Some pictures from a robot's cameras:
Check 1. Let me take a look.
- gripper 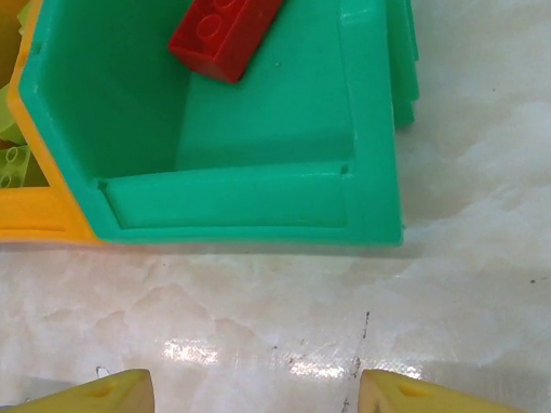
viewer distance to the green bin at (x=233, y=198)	14.1 cm.
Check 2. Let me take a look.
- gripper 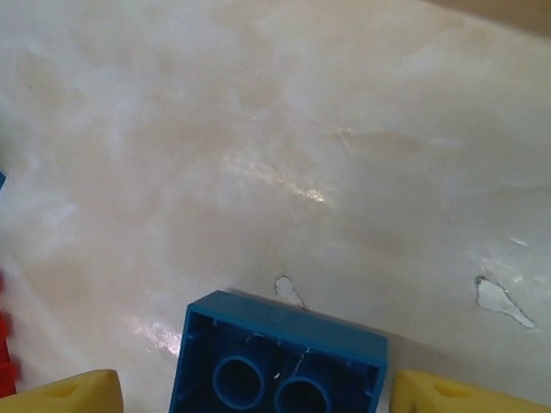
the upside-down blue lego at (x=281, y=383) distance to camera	9.8 cm.
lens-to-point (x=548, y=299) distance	10.2 cm.
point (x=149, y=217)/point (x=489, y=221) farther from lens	Point (x=149, y=217).
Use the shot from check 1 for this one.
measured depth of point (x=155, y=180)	14.9 cm.
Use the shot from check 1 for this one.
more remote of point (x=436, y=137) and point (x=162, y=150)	Point (x=162, y=150).
